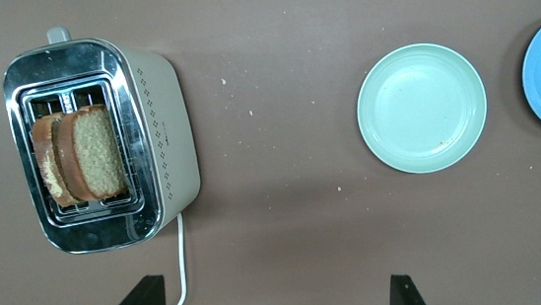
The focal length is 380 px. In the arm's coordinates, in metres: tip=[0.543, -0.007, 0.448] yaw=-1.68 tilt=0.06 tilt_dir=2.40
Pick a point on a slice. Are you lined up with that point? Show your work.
Slice: pixel (90, 158)
Where the gripper would land: (307, 137)
Offset right in the picture ≈ -0.233 m
Offset up in the picture ≈ 0.010 m (measured parallel to the ground, though from here the point appears below the landing spot)
Picture right, in the arm's axes = (cos(yaw), sin(yaw)) = (cos(-1.68), sin(-1.68)) = (-0.109, -0.994)
Picture up, in the arm's axes = (-sin(yaw), cos(yaw)) = (0.994, -0.109)
Move = offset right · picture right + offset up · picture up = -0.233 · (-0.109, -0.994) + 0.010 · (0.994, -0.109) = (0.035, 0.231) m
Goal = tip + move = (0.543, -0.007) + (0.035, 0.231) = (0.578, 0.224) m
Distance to move = √(0.035² + 0.231²) = 0.234 m
Lined up (within 0.02 m)? 0.234 ≥ 0.02, so no
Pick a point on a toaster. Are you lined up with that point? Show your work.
Toaster: pixel (66, 75)
Where the gripper would land: (307, 137)
Offset right in the picture ≈ -0.268 m
Offset up in the picture ≈ 0.100 m
Picture right, in the arm's axes = (cos(yaw), sin(yaw)) = (cos(-1.68), sin(-1.68)) = (-0.109, -0.994)
Picture up, in the arm's axes = (-sin(yaw), cos(yaw)) = (0.994, -0.109)
Move = offset right · picture right + offset up · picture up = -0.268 · (-0.109, -0.994) + 0.100 · (0.994, -0.109) = (0.129, 0.255) m
Goal = tip + move = (0.543, -0.007) + (0.129, 0.255) = (0.672, 0.248) m
Distance to move = √(0.129² + 0.255²) = 0.286 m
Lined up (within 0.02 m)? 0.286 ≥ 0.02, so no
